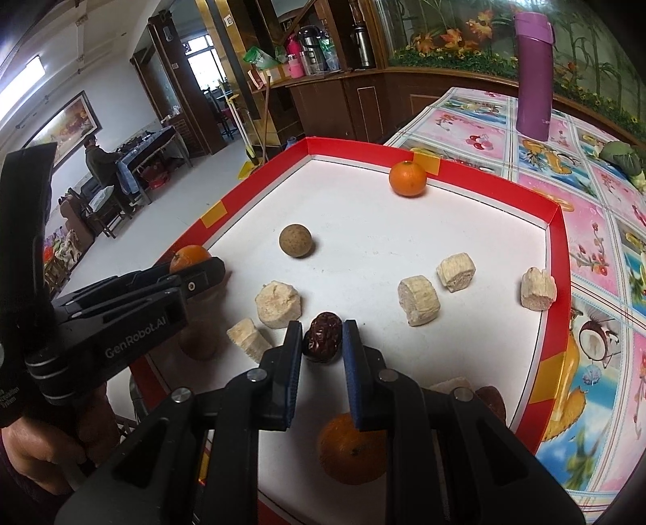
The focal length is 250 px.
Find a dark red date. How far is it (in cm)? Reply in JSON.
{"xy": [323, 335], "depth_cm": 11.9}
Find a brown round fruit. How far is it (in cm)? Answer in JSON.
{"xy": [296, 240], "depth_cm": 16.3}
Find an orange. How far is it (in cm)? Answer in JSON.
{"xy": [351, 448], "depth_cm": 7.1}
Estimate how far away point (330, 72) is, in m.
1.177
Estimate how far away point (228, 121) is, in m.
3.334
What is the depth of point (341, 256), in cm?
16.9
